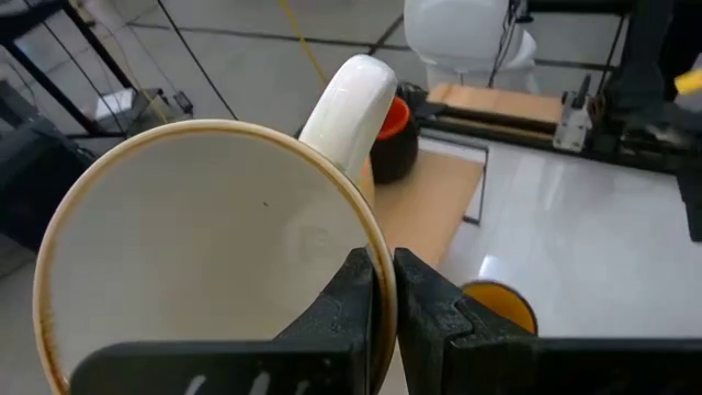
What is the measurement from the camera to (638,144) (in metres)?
0.64

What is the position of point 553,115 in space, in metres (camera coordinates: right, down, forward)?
(0.426, -0.182, 0.753)

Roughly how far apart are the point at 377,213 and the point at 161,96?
2.90m

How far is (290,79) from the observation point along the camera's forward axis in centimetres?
266.0

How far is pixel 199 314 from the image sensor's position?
131mm

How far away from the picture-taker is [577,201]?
0.62 metres

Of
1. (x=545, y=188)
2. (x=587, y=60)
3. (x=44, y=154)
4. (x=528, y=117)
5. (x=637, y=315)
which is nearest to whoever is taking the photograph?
(x=637, y=315)

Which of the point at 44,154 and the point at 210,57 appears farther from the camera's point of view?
the point at 210,57

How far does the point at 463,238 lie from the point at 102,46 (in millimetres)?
2877

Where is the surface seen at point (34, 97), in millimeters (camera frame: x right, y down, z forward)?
(-2263, -737, 2490)

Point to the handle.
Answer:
(351,93)

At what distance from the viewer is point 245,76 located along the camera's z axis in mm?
2828

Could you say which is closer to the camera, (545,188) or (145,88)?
(545,188)

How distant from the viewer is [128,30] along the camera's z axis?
3.45m

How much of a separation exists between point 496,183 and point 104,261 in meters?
0.67

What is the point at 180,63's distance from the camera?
3183mm

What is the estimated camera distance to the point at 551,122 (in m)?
0.74

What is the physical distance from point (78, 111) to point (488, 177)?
9.447 ft
